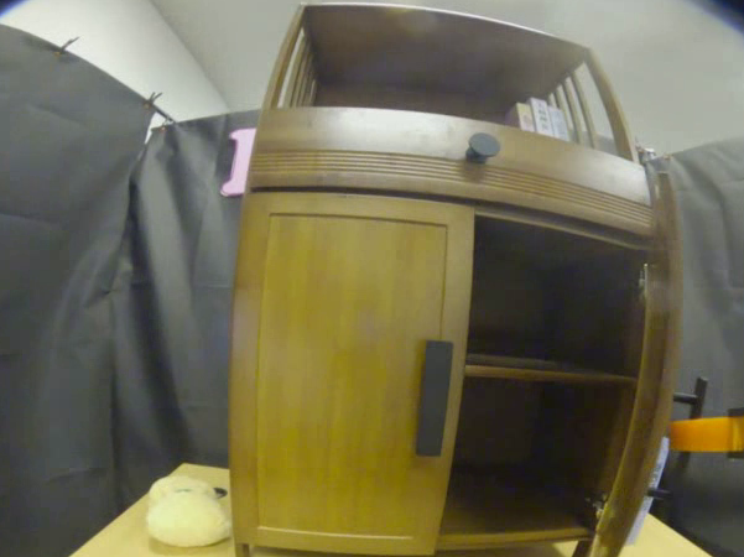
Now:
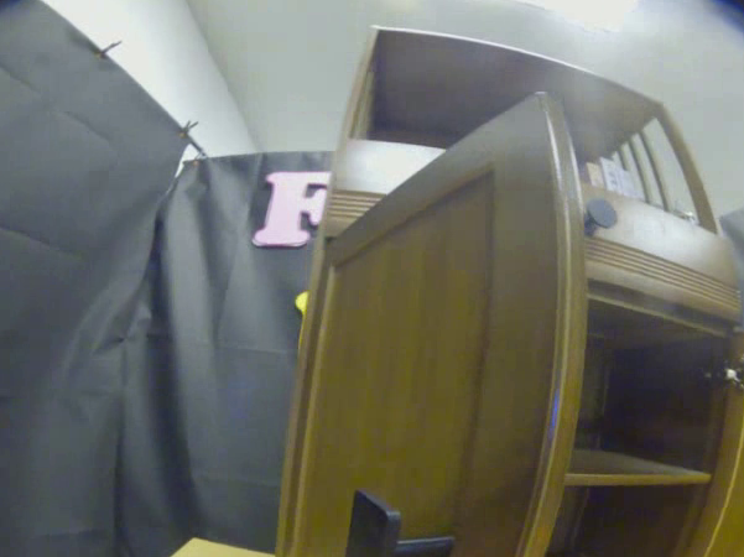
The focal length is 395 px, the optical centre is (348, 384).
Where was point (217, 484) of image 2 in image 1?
[203, 413]
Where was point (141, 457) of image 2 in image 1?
[134, 396]
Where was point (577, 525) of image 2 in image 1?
[530, 437]
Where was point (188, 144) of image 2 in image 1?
[155, 113]
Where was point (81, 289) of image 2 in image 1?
[67, 252]
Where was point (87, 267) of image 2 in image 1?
[70, 233]
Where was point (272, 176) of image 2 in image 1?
[236, 133]
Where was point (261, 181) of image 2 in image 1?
[226, 139]
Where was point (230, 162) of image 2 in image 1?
[196, 125]
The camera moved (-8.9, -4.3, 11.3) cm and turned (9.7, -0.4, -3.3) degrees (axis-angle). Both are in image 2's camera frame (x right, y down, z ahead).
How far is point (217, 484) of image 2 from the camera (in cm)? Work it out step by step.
In image 1: (203, 413)
Lens distortion: too large to triangulate
Estimated depth ≈ 109.1 cm
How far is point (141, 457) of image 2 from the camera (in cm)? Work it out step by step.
In image 1: (134, 396)
Lens distortion: too large to triangulate
Estimated depth ≈ 106.3 cm
